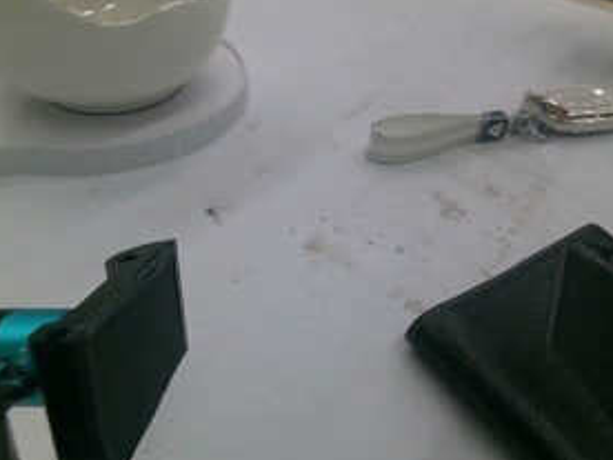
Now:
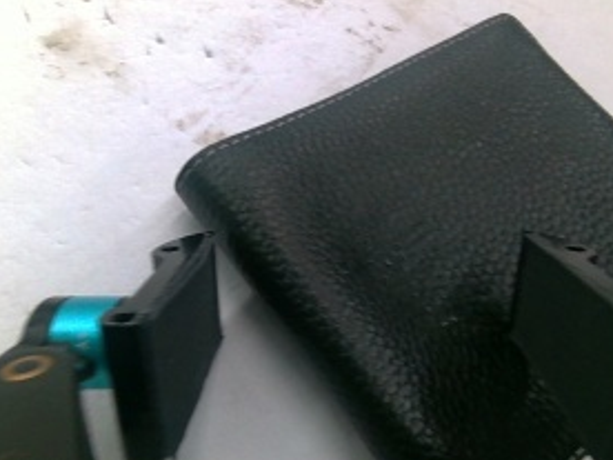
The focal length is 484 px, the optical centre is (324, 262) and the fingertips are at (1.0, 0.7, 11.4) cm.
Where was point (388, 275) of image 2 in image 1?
[552, 388]
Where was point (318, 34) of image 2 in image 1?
[466, 236]
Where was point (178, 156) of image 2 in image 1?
[396, 315]
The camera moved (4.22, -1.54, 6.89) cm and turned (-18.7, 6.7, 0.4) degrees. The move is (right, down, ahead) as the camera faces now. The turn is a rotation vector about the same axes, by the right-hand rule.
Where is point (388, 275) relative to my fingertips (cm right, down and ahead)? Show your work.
Match in image 1: (552, 388)
Lens distortion: small
Without the rotation = (552, 388) rotated by (18.7, -6.7, -0.4) degrees = (481, 224)
Parallax in x = 481 − 388 = 93 px
Pixels from centre = 481 − 324 = 157 px
Depth = (focal length × move right − pixels from centre × move ahead) ÷ parallax = (484 × 4.22 − 157 × 6.89) ÷ 93 = (2042.48 − 1081.73) ÷ 93 = 960.75 ÷ 93 = 10.3 cm
Right of the camera = (x − centre x) × depth ÷ focal length = (388 − 324) × 10.3 ÷ 484 = 1.4 cm
Down from the camera = (y − centre y) × depth ÷ focal length = (275 − 262) × 10.3 ÷ 484 = 0.3 cm
Offset = (right, down, depth) − fingertips = (1.4, 0.3, 10.3) − (1.0, 0.7, 11.4) = (0.4, -0.4, -1.1) cm
Between the fingers? yes
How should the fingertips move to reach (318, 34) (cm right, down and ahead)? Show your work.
Match in image 1: (466, 236)
Lens distortion: small
Without the rotation = (466, 236) rotated by (18.7, -6.7, -0.4) degrees = (413, 71)
Parallax in x = 413 − 318 = 95 px
Pixels from centre = 413 − 324 = 89 px
Depth = (focal length × move right − pixels from centre × move ahead) ÷ parallax = (484 × 4.22 − 89 × 6.89) ÷ 95 = (2042.48 − 613.21) ÷ 95 = 1429.27 ÷ 95 = 15.0 cm
Right of the camera = (x − centre x) × depth ÷ focal length = (318 − 324) × 15.0 ÷ 484 = -0.2 cm
Down from the camera = (y − centre y) × depth ÷ focal length = (34 − 262) × 15.0 ÷ 484 = -7.1 cm
Offset = (right, down, depth) − fingertips = (-0.2, -7.1, 15.0) − (1.0, 0.7, 11.4) = (-1.2, -7.8, 3.6) cm
Between the fingers? no
